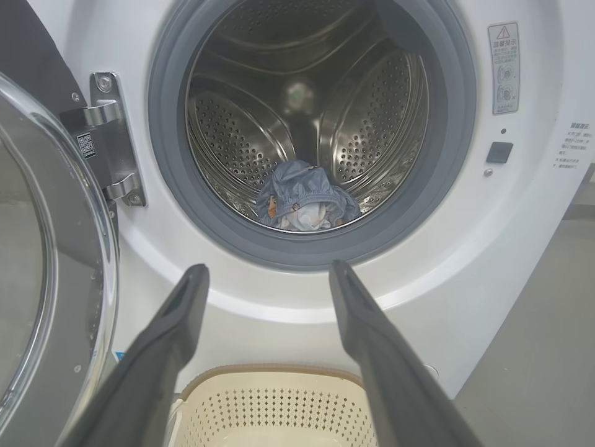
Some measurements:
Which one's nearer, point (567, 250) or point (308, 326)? point (308, 326)
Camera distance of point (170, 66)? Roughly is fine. 255 millimetres
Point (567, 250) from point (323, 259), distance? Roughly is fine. 1021 millimetres
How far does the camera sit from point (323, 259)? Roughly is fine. 381 millimetres
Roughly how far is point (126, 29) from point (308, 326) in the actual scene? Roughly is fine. 387 millimetres
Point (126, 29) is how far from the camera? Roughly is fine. 237 millimetres
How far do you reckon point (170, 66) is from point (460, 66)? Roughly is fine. 254 millimetres
